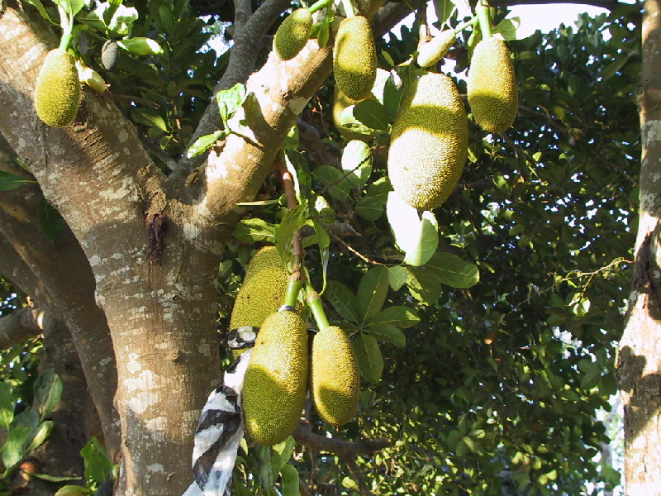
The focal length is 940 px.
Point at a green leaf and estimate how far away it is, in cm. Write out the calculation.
Pixel: (412, 231)
Edge pixels: (391, 192), (428, 259)
Size in pixels = sqrt((428 - 391)**2 + (259 - 192)**2) = 77 px
Actual size ~ 23.2 cm
Depth = focal length * actual size / size in pixels = 940 * 23.2 / 77 = 283.2 cm
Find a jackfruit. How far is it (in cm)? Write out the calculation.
Pixel: (429, 142)
Edge pixels: (420, 208), (435, 74)
Size in pixels = sqrt((435 - 420)**2 + (208 - 74)**2) = 135 px
Actual size ~ 37.8 cm
Depth = focal length * actual size / size in pixels = 940 * 37.8 / 135 = 263.2 cm
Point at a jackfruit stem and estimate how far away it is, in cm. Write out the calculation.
Pixel: (316, 307)
Edge pixels: (306, 283), (325, 328)
Size in pixels = sqrt((325 - 306)**2 + (328 - 283)**2) = 49 px
Actual size ~ 15.8 cm
Depth = focal length * actual size / size in pixels = 940 * 15.8 / 49 = 303.1 cm
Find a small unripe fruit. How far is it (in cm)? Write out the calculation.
Pixel: (57, 89)
Edge pixels: (55, 126), (59, 48)
Size in pixels = sqrt((59 - 55)**2 + (126 - 48)**2) = 78 px
Actual size ~ 24.0 cm
Depth = focal length * actual size / size in pixels = 940 * 24.0 / 78 = 289.2 cm
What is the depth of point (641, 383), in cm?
382.9
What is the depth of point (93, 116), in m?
3.112
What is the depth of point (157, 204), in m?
3.176
